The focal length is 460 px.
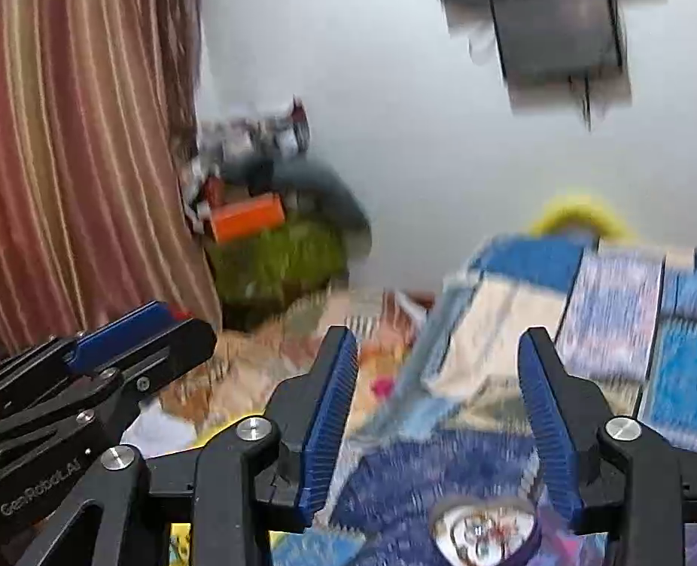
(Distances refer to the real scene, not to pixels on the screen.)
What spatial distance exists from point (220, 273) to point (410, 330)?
1.074m

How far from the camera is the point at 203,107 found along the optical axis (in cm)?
223.3

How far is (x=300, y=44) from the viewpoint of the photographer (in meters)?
1.822

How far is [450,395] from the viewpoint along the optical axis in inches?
25.82

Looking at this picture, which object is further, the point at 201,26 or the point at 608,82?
the point at 201,26

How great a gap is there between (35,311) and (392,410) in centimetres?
156.2

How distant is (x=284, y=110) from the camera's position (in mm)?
1838

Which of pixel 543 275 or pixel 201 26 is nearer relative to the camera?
pixel 543 275

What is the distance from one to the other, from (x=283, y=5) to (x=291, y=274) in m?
1.180

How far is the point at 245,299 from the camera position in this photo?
1941mm

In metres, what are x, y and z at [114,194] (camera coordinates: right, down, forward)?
(-1.014, -0.340, 1.789)

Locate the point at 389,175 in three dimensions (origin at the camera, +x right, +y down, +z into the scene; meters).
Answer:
(0.161, -0.430, 1.831)

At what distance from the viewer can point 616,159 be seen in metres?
1.282

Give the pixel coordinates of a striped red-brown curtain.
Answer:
(18, 105)

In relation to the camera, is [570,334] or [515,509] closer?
[515,509]

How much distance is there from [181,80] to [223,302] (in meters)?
1.100

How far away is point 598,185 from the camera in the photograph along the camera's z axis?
1.355 m

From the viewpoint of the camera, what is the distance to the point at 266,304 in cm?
186.6
